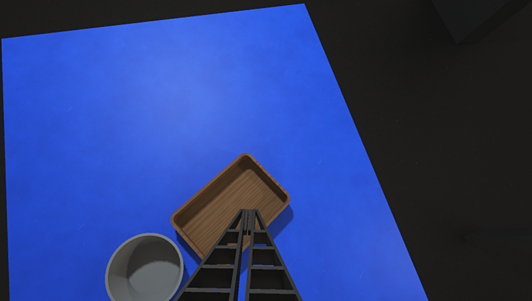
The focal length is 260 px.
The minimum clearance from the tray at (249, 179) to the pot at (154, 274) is 1.5 centimetres.
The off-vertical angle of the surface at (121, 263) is 12 deg.
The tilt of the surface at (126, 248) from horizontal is 79 deg.
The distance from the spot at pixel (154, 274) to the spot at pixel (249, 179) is 23.9 centimetres.
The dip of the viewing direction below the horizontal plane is 70 deg.
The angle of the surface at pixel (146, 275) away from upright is 90 deg.
